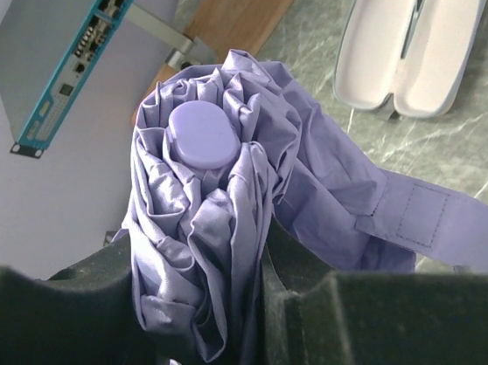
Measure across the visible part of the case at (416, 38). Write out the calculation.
Real size: about 16.3 cm
Opposite edges: (349, 18), (468, 55)
Apparent size = sqrt((468 - 349)^2 + (55 - 18)^2) = 125 px
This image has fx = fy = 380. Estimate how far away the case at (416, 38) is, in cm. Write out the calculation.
Distance = focal length * real size / apparent size = 380 * 16.3 / 125 = 49.6 cm
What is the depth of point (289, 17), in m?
0.65
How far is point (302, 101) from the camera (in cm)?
14.8
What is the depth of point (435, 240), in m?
0.17
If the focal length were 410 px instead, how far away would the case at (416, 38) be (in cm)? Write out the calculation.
Distance = focal length * real size / apparent size = 410 * 16.3 / 125 = 53.5 cm
